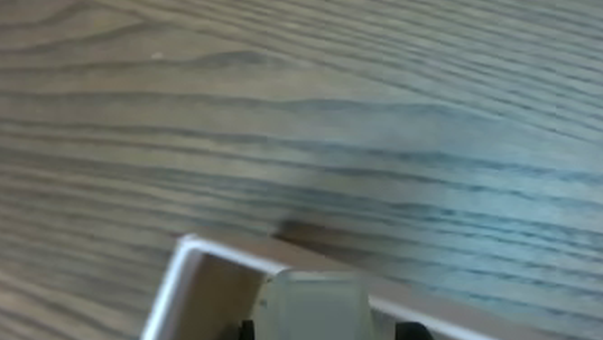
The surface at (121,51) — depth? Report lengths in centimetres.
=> It's about 26 centimeters away.
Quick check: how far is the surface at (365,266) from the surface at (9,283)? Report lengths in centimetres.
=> Looks like 15 centimeters.
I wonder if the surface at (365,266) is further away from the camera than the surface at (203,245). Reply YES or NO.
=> YES
